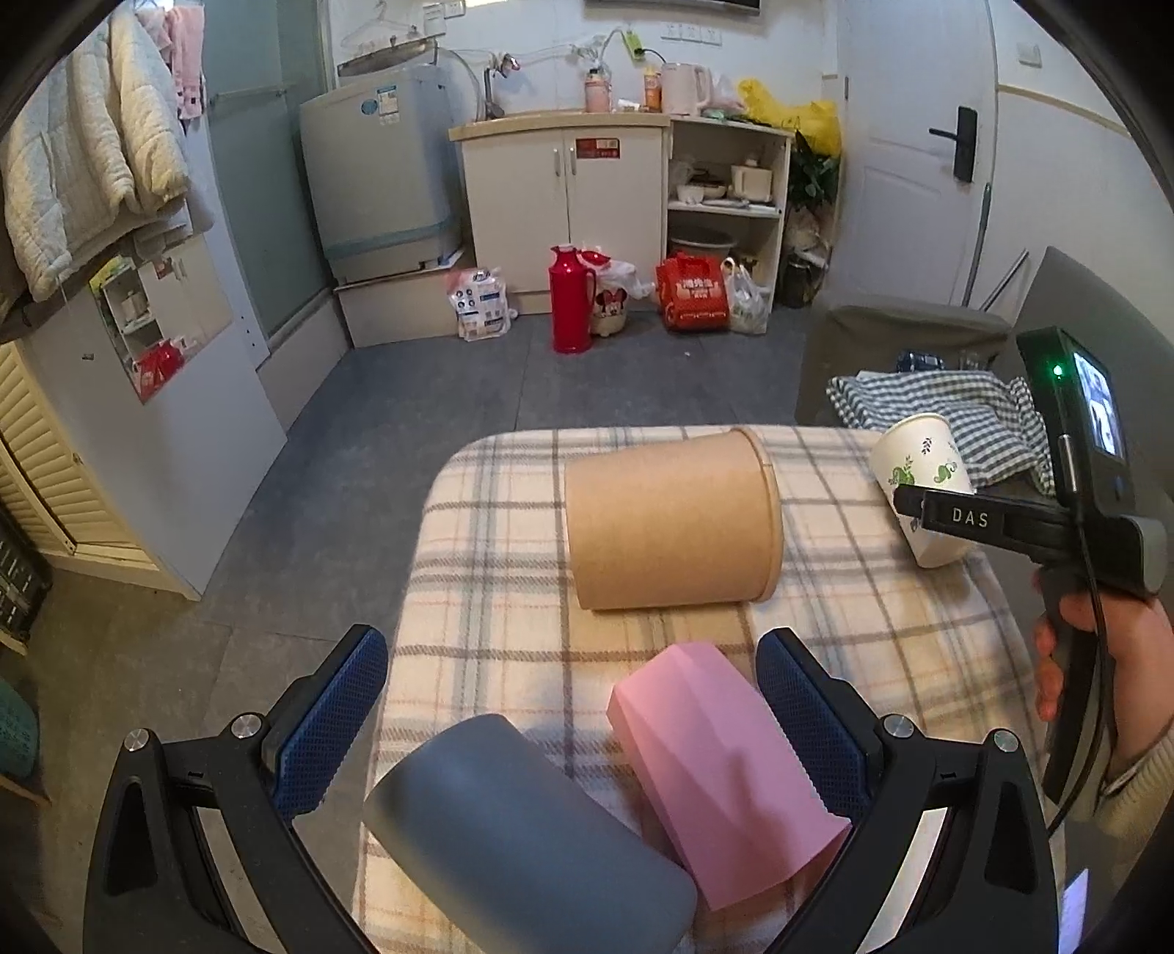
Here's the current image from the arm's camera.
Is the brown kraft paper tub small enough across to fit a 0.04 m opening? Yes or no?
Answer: No
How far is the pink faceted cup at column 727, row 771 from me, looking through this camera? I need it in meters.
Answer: I'd say 0.122 m.
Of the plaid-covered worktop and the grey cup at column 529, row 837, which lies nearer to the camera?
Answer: The grey cup, it seems.
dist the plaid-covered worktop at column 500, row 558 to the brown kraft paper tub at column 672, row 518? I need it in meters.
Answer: 0.115 m
